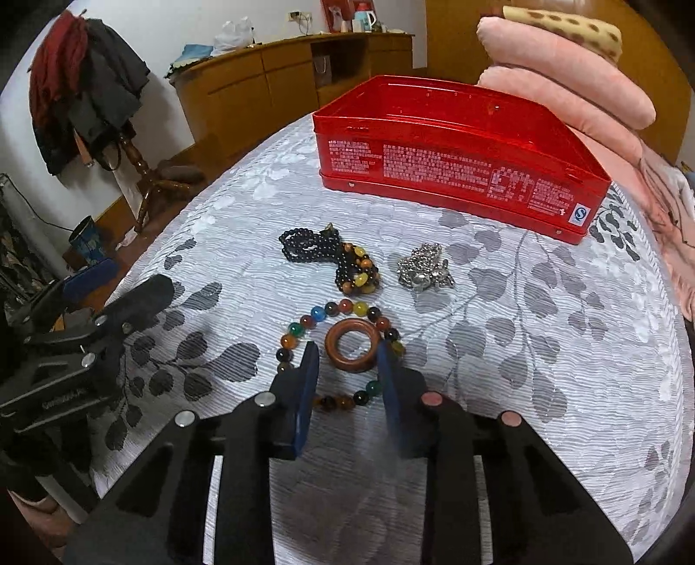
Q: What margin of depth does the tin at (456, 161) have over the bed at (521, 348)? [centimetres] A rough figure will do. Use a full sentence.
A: From the viewpoint, the tin at (456, 161) is farther than the bed at (521, 348) by approximately 4 centimetres.
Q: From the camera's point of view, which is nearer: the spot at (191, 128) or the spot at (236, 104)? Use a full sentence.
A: Between the spot at (191, 128) and the spot at (236, 104), the one more in the foreground is the spot at (236, 104).
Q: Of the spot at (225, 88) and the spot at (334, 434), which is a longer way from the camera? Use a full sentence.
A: Of the pair the spot at (225, 88) and the spot at (334, 434), the one farther out is the spot at (225, 88).
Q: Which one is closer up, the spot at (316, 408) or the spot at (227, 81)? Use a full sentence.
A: Checking the spot at (316, 408) against the spot at (227, 81), the one with less depth is the spot at (316, 408).
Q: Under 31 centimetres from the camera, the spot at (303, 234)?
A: yes
